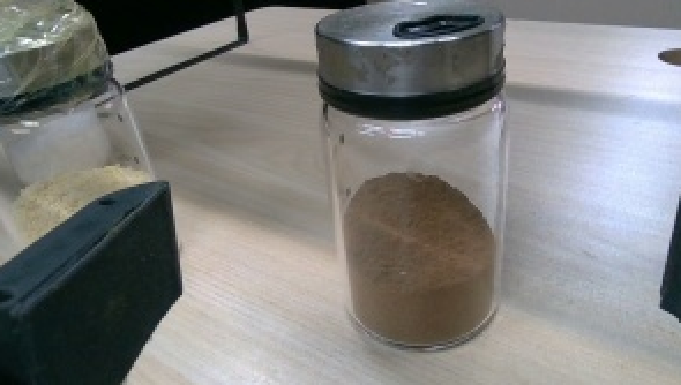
**Identify the one closer to the camera: pixel column 534, row 3 or pixel column 485, row 197.**
Going with pixel column 485, row 197.

**Give me the direct distance from pixel column 485, row 197 to pixel column 213, row 346. Answer in centimetres. Roughly is fine.**
It comes to 11cm.

**Kindly provide the distance between pixel column 649, row 95 and pixel column 370, row 132. Answer in centimetres. Roughly is fine.**
Estimated: 28cm.

**What's the camera's distance to pixel column 370, row 132 (centimetres)? Roughly is fine.**
I'd say 14cm.

**Depth of pixel column 125, row 220 from the viewer (centimetres)? Roughly is fine.**
I'd say 8cm.

**Where along the depth axis is pixel column 649, row 95, counting from the camera (centimetres)? Roughly is fine.**
About 33cm from the camera.

**Is pixel column 213, row 346 located more distant from the camera compared to pixel column 188, row 19?**
No

